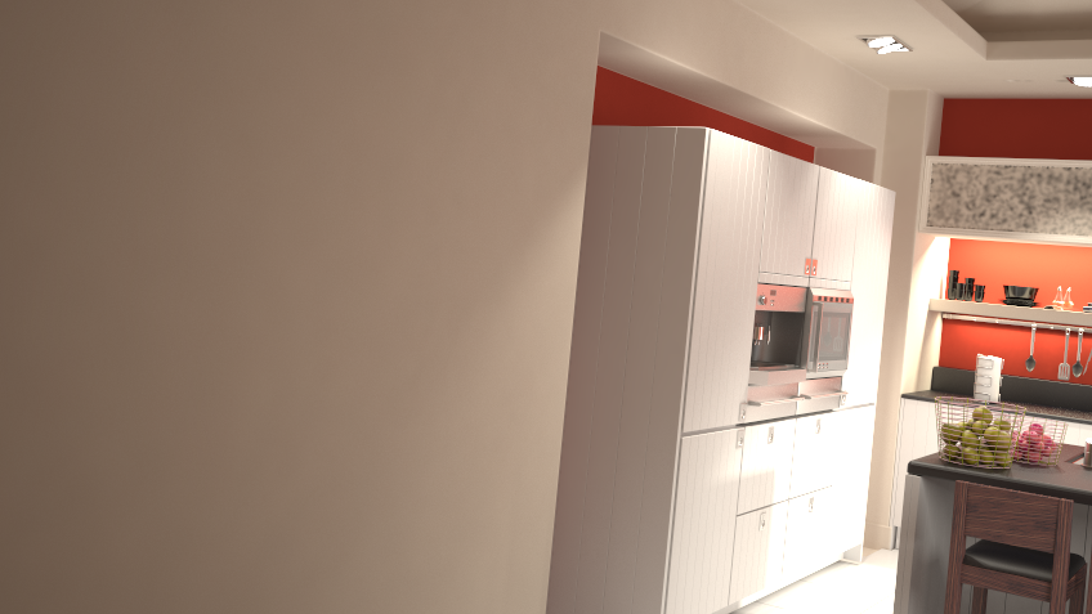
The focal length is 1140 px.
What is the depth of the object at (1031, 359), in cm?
769.5
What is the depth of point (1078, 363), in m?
7.586
